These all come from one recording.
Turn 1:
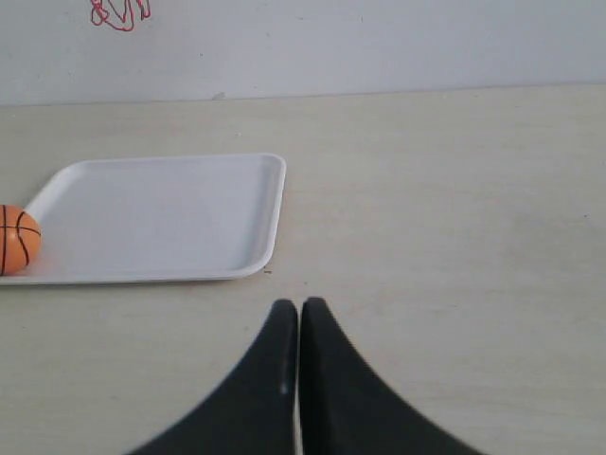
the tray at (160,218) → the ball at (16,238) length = 0.120 m.
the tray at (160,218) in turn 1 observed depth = 0.459 m.
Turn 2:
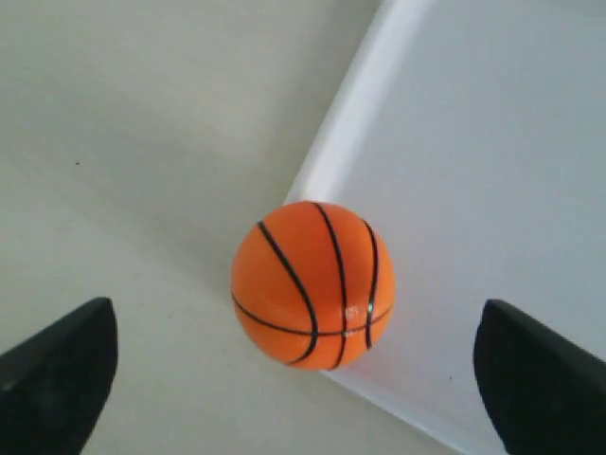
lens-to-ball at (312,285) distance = 0.142 m.
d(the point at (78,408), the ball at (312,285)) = 0.074 m.
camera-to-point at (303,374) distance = 0.194 m.
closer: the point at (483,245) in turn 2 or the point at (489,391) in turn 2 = The point at (489,391) in turn 2.
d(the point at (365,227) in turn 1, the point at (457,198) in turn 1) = 0.096 m.
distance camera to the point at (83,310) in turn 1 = 0.369 m.
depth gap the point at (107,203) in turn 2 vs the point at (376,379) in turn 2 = 0.048 m.
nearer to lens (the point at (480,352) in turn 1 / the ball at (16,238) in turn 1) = The point at (480,352) in turn 1.
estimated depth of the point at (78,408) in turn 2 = 0.084 m.
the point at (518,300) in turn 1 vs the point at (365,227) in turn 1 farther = The point at (365,227) in turn 1.
